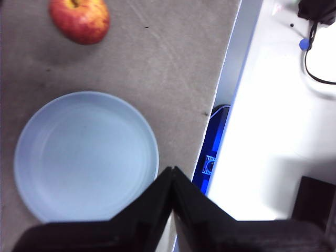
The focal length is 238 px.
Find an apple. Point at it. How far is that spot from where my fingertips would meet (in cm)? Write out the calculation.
Where the fingertips would meet: pixel (173, 183), depth ≈ 12.3 cm
Apple: pixel (79, 20), depth ≈ 32.1 cm
Ahead = object depth - fingertip depth = 32.1 - 12.3 = 19.8 cm
Right of the fingertips ≈ -12.4 cm
Down from the fingertips ≈ -17.2 cm
Straight-line distance = √(ahead² + right² + down²) = √(19.8² + (-12.4)² + (-17.2)²) = 29.0 cm
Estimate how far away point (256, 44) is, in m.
0.370
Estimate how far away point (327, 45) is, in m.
0.365
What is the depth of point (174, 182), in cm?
10.9
